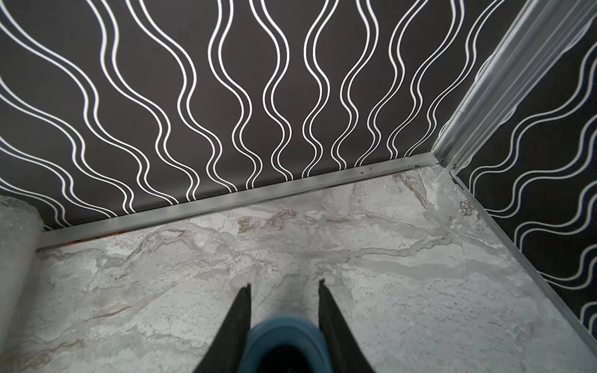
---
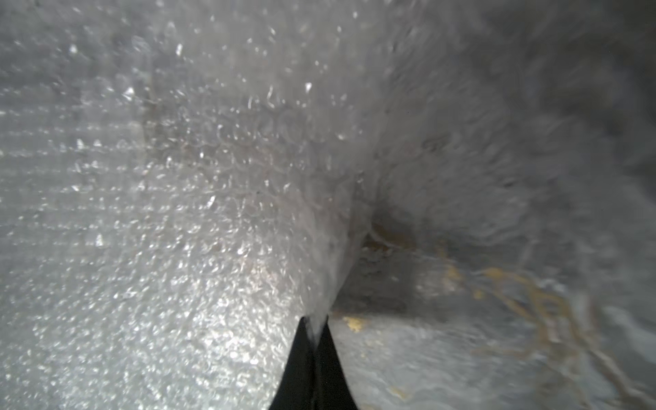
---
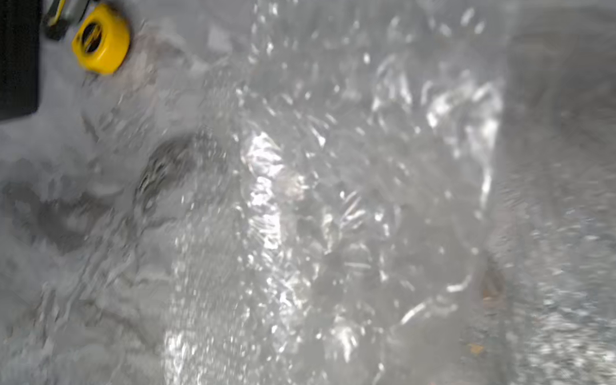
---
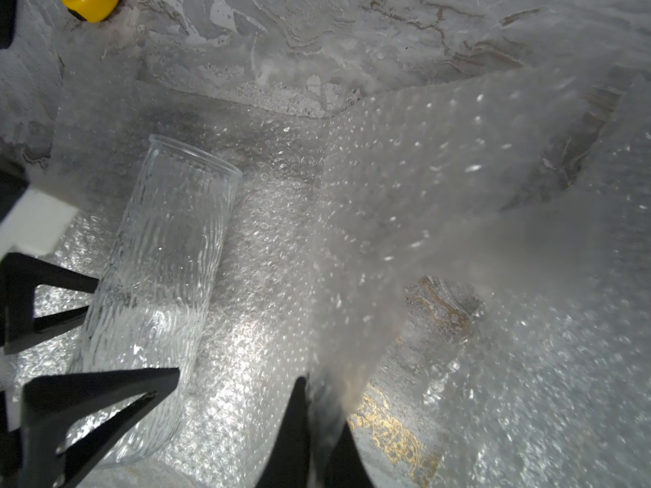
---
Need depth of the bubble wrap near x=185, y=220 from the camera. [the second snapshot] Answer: Depth: 11.4 centimetres.
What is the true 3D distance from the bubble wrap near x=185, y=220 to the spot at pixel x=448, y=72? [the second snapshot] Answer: Close to 12.8 centimetres.
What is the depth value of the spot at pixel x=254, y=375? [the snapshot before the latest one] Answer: I'd estimate 33.7 centimetres.
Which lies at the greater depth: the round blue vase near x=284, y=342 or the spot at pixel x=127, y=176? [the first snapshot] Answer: My answer is the spot at pixel x=127, y=176.
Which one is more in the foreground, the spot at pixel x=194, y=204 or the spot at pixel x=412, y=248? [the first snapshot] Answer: The spot at pixel x=412, y=248, it seems.
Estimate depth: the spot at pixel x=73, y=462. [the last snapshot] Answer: I'd say 14.3 centimetres.
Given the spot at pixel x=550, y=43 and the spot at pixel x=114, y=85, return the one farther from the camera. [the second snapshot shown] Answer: That's the spot at pixel x=114, y=85.
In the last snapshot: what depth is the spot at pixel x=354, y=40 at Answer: Its depth is about 21.6 centimetres.
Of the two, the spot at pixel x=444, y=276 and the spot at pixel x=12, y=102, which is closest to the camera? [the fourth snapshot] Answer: The spot at pixel x=444, y=276, I think.
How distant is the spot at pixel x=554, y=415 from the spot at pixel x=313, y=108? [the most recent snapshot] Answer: They're about 26.7 centimetres apart.
